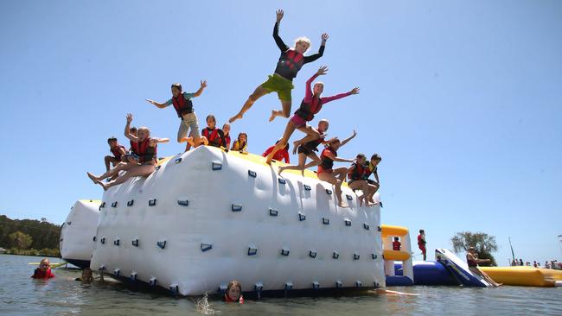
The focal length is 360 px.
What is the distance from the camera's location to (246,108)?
6.02 m

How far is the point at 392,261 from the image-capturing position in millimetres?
10141

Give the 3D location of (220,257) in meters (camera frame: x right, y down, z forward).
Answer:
(-0.86, 1.43, 5.10)

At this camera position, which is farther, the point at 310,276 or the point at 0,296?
the point at 310,276

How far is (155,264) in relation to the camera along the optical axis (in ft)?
17.1

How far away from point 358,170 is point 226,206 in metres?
3.77

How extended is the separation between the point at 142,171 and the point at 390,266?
23.9 feet

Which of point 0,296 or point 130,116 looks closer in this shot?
point 0,296

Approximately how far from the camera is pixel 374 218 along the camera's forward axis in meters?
8.12

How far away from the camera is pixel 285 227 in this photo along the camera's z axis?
595cm

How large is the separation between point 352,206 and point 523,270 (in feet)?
28.6

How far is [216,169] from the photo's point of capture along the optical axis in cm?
529

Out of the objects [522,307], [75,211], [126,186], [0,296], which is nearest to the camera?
[0,296]

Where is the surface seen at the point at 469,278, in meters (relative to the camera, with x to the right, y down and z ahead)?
(5.97, 3.83, 11.30)

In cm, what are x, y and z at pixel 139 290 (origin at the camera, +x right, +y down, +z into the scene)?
(-235, 221, 592)

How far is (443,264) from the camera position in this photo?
11859 millimetres

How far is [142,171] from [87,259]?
5525 mm

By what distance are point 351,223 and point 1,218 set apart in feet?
231

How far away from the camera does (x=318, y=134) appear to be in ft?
22.0

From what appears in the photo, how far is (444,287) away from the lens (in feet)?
34.0

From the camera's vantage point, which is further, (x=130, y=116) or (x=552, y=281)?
(x=552, y=281)

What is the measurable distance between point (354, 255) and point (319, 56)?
396cm

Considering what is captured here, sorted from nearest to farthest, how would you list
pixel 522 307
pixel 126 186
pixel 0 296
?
pixel 0 296
pixel 522 307
pixel 126 186
